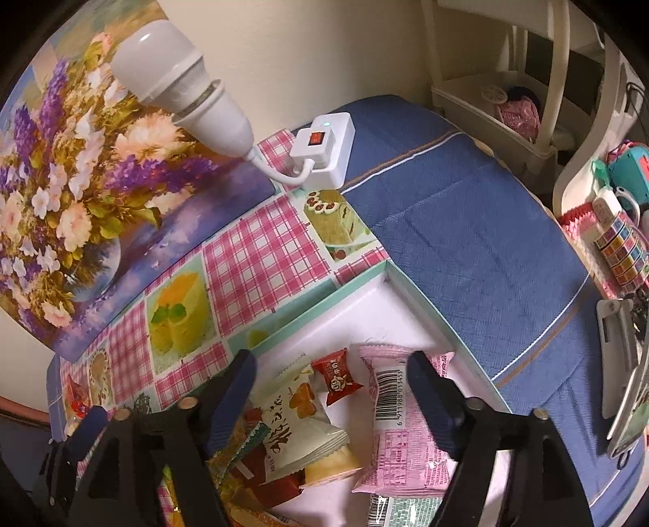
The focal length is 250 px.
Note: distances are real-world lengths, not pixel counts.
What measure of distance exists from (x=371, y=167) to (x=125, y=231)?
300mm

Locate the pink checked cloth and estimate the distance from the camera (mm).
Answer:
(263, 251), 243 mm

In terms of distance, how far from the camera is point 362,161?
0.835 ft

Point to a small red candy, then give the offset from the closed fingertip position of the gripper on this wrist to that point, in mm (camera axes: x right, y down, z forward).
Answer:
(334,377), offset (3, 26, 34)

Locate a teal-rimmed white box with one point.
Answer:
[430, 300]

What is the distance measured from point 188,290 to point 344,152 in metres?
0.235

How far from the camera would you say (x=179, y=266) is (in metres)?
0.277

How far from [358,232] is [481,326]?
132mm

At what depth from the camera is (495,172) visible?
204 mm

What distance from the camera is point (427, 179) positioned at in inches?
8.76

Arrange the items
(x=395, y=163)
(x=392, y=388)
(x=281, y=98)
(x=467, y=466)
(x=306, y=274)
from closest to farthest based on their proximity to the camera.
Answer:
(x=467, y=466), (x=392, y=388), (x=306, y=274), (x=395, y=163), (x=281, y=98)

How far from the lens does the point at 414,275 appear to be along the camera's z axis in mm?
192

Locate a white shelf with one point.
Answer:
(507, 101)

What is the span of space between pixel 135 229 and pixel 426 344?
326 millimetres

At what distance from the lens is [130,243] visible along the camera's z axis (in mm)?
233

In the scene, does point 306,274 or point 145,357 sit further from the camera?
point 145,357

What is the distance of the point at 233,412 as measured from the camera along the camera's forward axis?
0.256 ft

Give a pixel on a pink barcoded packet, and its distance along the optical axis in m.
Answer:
[401,417], 0.120 m

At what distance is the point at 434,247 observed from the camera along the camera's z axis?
19.5 cm

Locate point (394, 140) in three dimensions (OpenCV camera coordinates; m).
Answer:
(0.078, -0.174, 0.257)

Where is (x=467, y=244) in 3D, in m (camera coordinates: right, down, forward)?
(0.118, -0.035, 0.188)

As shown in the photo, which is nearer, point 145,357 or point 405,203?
point 405,203
